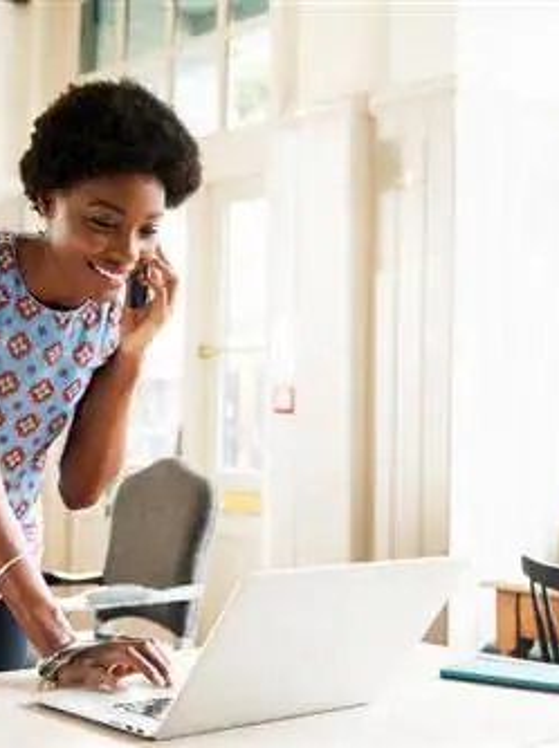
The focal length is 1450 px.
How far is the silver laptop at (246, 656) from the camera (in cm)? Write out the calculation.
Opposite edges: (42, 691), (432, 624)
Physical size ≈ 36.4 cm
Size in the image = √((432 − 42)² + (691 − 624)²) = 396 px
Distance = focal length × physical size / size in the image = 1450 × 36.4 / 396 = 133.3 cm
